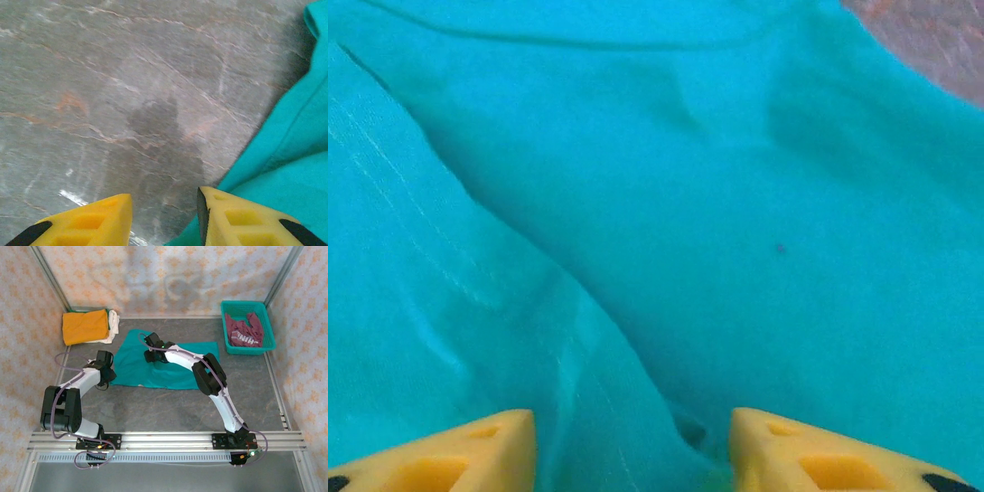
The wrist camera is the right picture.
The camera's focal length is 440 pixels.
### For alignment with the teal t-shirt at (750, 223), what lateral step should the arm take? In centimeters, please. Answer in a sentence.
To be in line with the teal t-shirt at (750, 223), the fingertips should slide 3.0 cm right.

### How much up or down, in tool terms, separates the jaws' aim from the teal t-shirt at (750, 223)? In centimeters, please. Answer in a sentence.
For the arm to point straight at the teal t-shirt at (750, 223), its up/down shift in the gripper's own frame is 3.3 cm up.

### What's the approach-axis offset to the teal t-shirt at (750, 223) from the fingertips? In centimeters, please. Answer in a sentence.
The remaining forward travel before the fingers are even with the teal t-shirt at (750, 223) is 3.6 cm.

